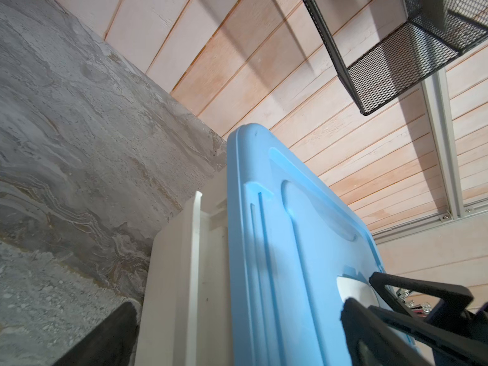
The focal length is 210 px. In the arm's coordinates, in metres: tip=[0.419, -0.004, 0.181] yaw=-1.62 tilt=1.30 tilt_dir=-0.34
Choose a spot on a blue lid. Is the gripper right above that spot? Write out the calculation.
Blue lid: pixel (299, 239)
Spot straight below the gripper: (187, 326)
Gap right in the picture ~ 0.056 m
Gap up in the picture ~ 0.053 m
Picture right, in the arm's axes = (cos(yaw), sin(yaw)) = (cos(-1.62), sin(-1.62)) = (-0.049, -0.999)
Picture up, in the arm's axes = (-sin(yaw), cos(yaw)) = (0.999, -0.049)
Move = gap right * picture right + gap up * picture up = 0.056 * (-0.049, -0.999) + 0.053 * (0.999, -0.049) = (0.050, -0.059) m
New position = tip + move = (0.419, -0.004) + (0.050, -0.059) = (0.469, -0.063) m
Distance to move = sqrt(0.050**2 + (-0.059)**2) = 0.077 m
Lined up (within 0.02 m)? 0.077 >= 0.02, so no
